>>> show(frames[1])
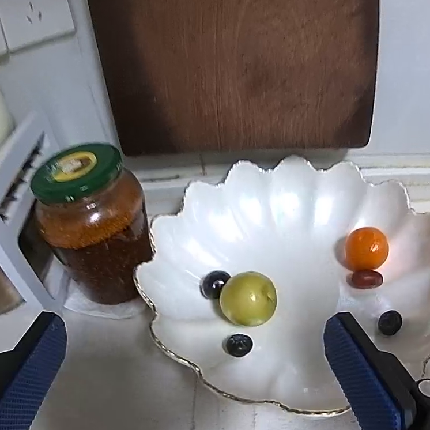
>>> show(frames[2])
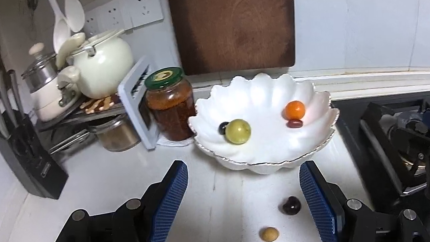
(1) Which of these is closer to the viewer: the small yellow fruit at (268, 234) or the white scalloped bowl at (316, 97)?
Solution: the small yellow fruit
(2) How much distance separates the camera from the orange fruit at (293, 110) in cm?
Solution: 42.1 cm
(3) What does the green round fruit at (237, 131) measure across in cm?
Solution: 4.8 cm
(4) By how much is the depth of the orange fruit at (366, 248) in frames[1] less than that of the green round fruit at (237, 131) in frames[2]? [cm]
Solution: 6.9 cm
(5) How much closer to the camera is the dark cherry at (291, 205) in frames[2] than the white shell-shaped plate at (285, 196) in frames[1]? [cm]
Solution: 12.2 cm
